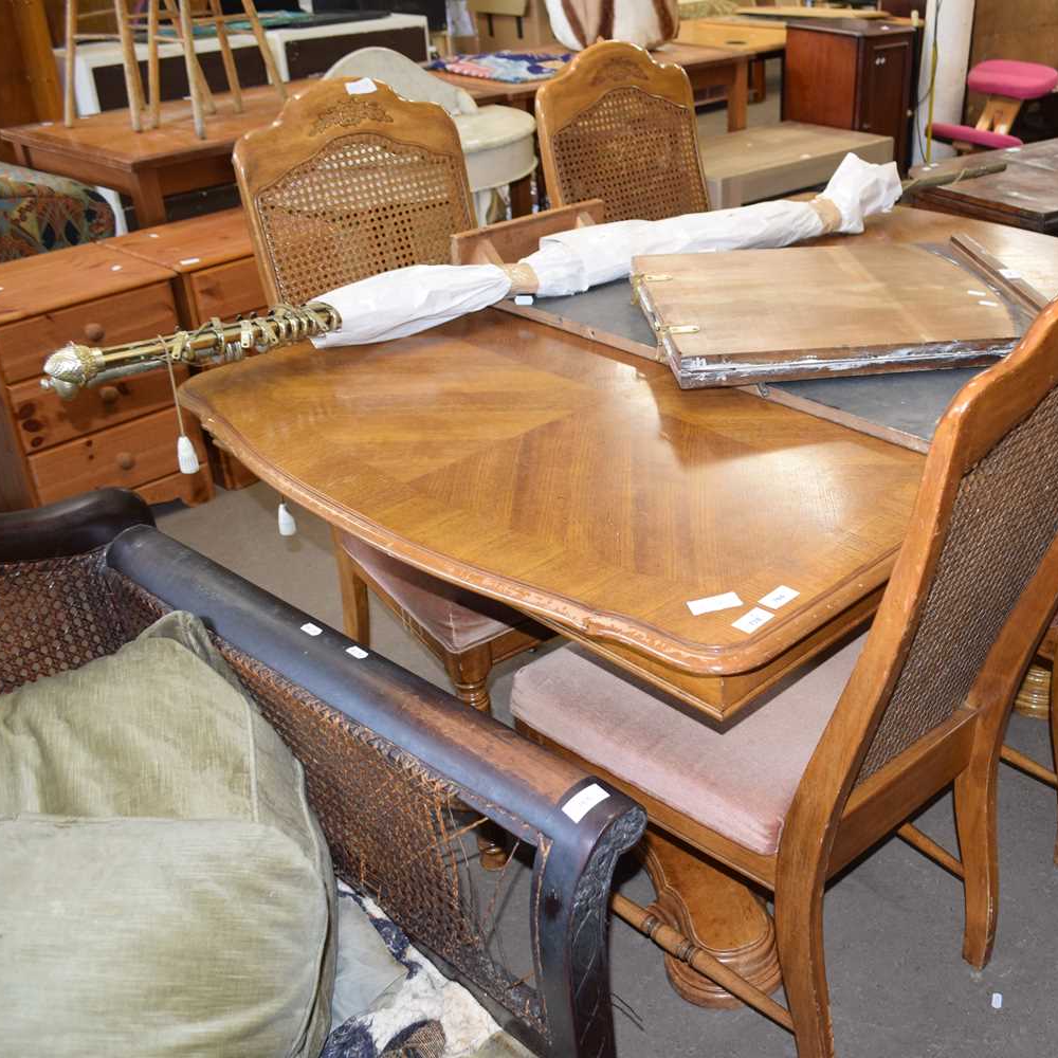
Question: So how far away from us is the oak dining table at <625, 500> in this picture in m? Roughly is fine.
Answer: Its depth is about 2.1 m.

Question: So how far away from us is the chair backrest at <995, 534> in this picture in m? Roughly is fine.
Answer: Its depth is about 2.0 m.

Question: So how far away from us is the chair seat cushion at <682, 741> in this picture in m? Roughly is fine.
Answer: Its depth is about 2.2 m.

Question: So how far away from us is the white plastic wrapping at <603, 254> in this picture in m? Roughly is fine.
Answer: Its depth is about 2.7 m.

Question: So how far away from us is the spot at pixel <471, 765> in this picture in m? Roughly is fine.
Answer: Its depth is about 1.8 m.

Question: So how far away from us is the spot at pixel <359, 881> in this picture in m? Roughly is fine.
Answer: Its depth is about 2.0 m.

Question: the camera and the spot at pixel <607, 171> more than 1 m apart?
Answer: Yes.

Question: What's the z-distance of the spot at pixel <794, 530> from the camera in m? Roughly is fine.
Answer: I'd estimate 2.0 m.

